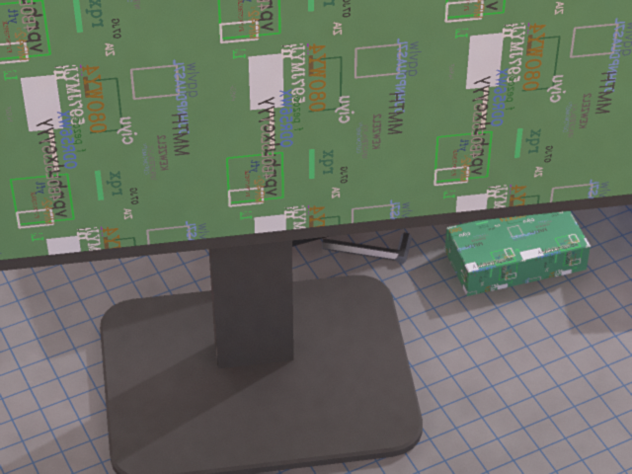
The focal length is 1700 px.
What's the distance from my viewpoint to the point at <74, 215>?
A) 3.6 ft B) 1.6 ft C) 7.8 ft
Answer:
A)
Checking: how far is the monitor at pixel <278, 166> from my camera right now?
A) 1.7 ft B) 16.2 ft C) 3.5 ft D) 7.6 ft
Answer:
C)
Order the hex key at pixel <371, 250> and the point at <365, 9> by distance to the camera: which is closest?
A) the hex key at pixel <371, 250> B) the point at <365, 9>
Answer:
B)
The box at pixel <515, 250> — depth?
A) 8.1 ft B) 4.2 ft C) 15.4 ft
Answer:
B)
Between the box at pixel <515, 250> and the hex key at pixel <371, 250>, how far is it?
A) 0.2 ft B) 0.7 ft C) 1.3 ft D) 0.4 ft
Answer:
D)
please estimate depth for the point at <514, 219>
A) 4.3 ft B) 2.9 ft
Answer:
A)
